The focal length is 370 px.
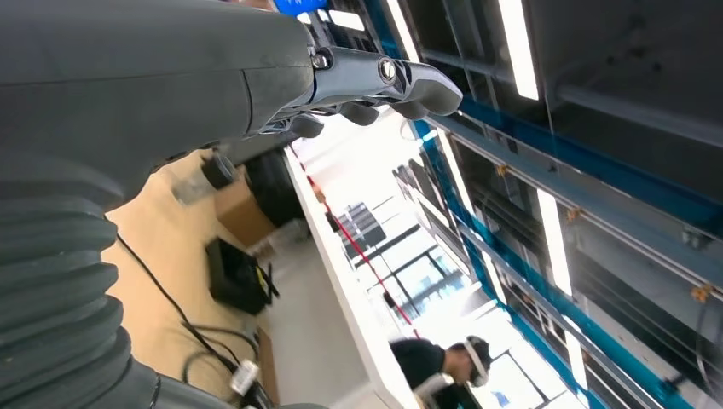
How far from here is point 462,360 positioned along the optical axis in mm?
1859

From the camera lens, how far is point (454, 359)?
1871 millimetres

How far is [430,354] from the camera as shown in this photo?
6.085 ft

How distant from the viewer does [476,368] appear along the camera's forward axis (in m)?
1.851
